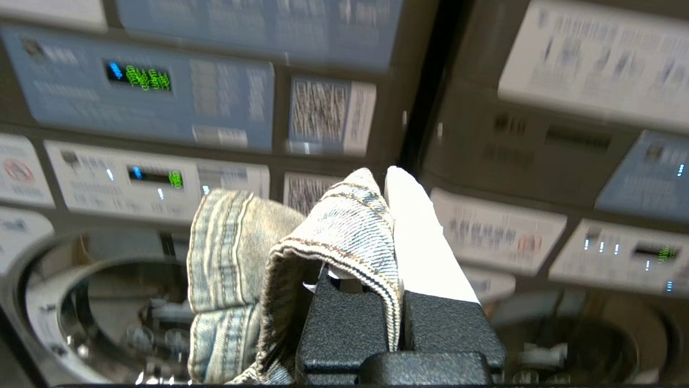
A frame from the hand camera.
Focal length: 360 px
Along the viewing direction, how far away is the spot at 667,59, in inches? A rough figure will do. 14 in
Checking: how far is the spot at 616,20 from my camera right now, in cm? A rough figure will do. 34 cm
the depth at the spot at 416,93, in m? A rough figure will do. 0.45 m
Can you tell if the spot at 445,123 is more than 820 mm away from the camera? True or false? False
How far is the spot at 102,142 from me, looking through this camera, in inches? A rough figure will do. 17 in
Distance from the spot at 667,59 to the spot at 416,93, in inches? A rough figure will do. 10 in
